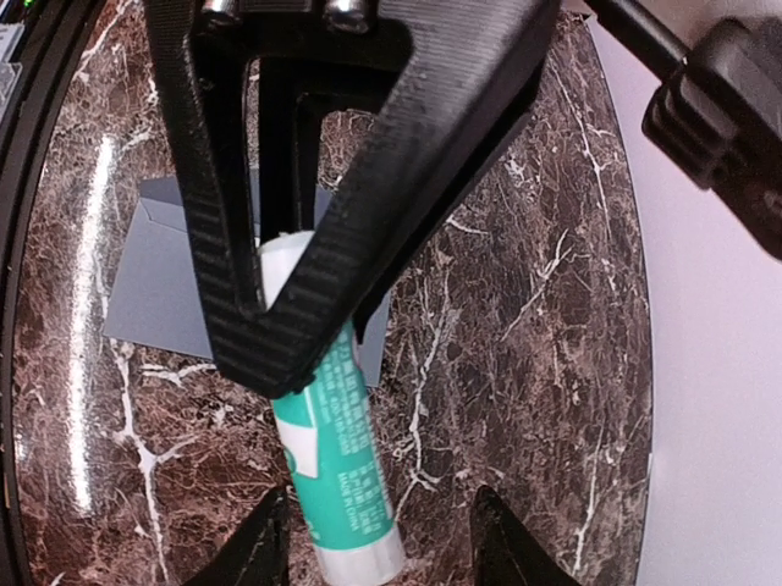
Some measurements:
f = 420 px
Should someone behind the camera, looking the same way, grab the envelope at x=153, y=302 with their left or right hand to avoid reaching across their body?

Left.

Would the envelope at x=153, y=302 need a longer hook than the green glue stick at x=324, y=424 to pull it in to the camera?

Yes.

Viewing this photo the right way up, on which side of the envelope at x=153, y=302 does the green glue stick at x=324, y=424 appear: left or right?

Right.

